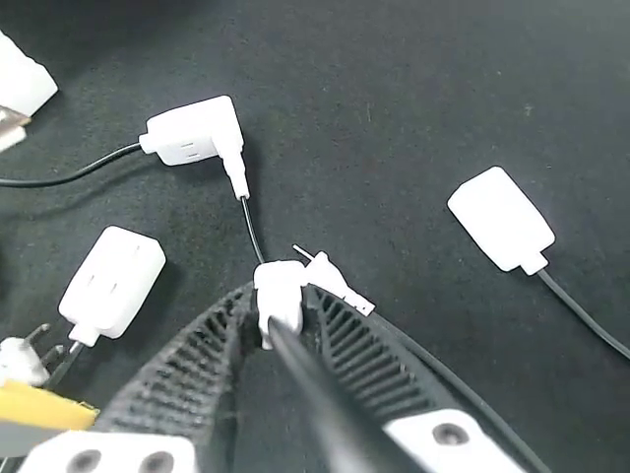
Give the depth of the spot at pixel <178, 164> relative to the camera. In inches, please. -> 10.3 in
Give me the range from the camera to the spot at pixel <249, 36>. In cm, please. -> 31.3 cm
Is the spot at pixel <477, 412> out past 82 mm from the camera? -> Yes
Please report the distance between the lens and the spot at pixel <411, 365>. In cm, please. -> 9.4 cm
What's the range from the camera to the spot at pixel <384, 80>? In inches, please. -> 11.5 in
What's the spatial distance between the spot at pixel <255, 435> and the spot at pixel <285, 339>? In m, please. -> 0.110 m
